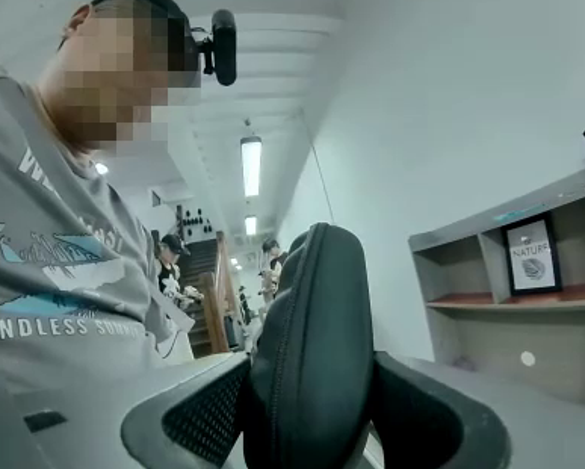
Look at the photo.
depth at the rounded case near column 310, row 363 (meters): 0.08
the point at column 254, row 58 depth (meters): 1.50
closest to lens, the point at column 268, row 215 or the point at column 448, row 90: point at column 448, row 90
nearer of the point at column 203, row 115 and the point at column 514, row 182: point at column 514, row 182
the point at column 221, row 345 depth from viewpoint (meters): 2.39
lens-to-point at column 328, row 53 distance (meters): 1.38
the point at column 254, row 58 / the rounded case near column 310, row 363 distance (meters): 2.01
